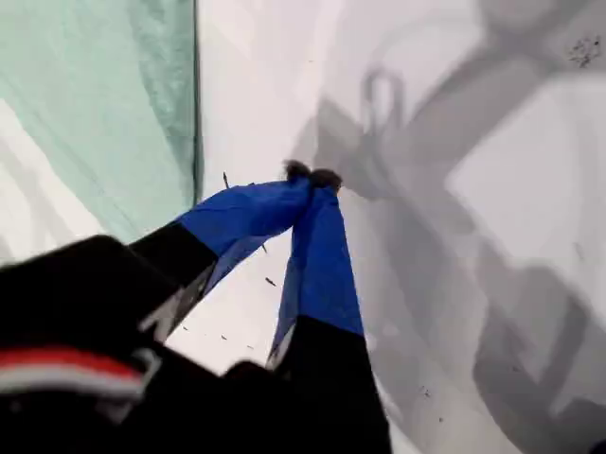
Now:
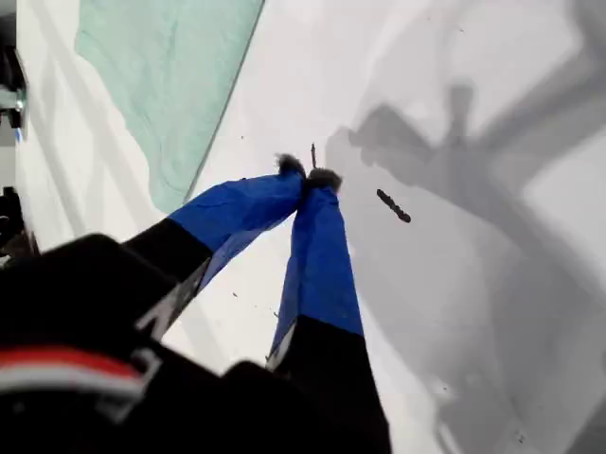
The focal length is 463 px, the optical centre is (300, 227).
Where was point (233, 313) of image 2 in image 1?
[183, 340]
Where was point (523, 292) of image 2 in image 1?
[398, 250]
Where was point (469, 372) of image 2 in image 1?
[376, 331]
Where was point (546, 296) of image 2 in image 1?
[414, 249]
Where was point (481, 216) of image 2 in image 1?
[357, 196]
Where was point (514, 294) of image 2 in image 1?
[392, 254]
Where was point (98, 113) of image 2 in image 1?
[33, 181]
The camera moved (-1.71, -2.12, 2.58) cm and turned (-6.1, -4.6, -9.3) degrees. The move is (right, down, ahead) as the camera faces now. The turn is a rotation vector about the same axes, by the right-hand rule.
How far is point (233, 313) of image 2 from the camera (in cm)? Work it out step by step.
Same point in image 1: (183, 340)
Lens distortion: small
Corrected for the turn = (183, 340) rotated by (6.1, 4.6, 9.3) degrees = (211, 271)
Disparity in y = 271 − 313 = -42 px
Pixels from centre = 271 − 227 = 44 px
Depth = (focal length × move down − pixels from centre × move ahead) / disparity = (463 × (-2.12) − 44 × 2.58) / (-42) = (-981.56 − 113.52) / (-42) = -1095.08 / (-42) = 26.1 cm
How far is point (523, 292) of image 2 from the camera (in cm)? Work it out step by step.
Same point in image 1: (398, 250)
Lens distortion: small
Corrected for the turn = (398, 250) rotated by (6.1, 4.6, 9.3) degrees = (436, 220)
Disparity in x = 436 − 523 = -87 px
Pixels from centre = 436 − 300 = 136 px
Depth = (focal length × move right − pixels from centre × move ahead) / disparity = (463 × (-1.71) − 136 × 2.58) / (-87) = (-791.73 − 350.88) / (-87) = -1142.61 / (-87) = 13.1 cm
